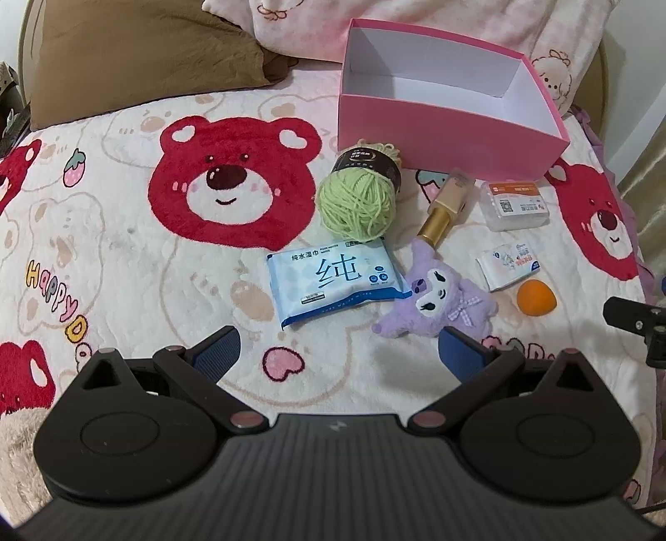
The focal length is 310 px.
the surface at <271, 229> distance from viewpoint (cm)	33.8
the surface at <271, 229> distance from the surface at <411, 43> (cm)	33.7
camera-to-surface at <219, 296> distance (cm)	30.3
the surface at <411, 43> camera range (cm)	36.7
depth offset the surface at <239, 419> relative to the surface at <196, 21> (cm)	-28.9
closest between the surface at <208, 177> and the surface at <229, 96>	surface at <208, 177>
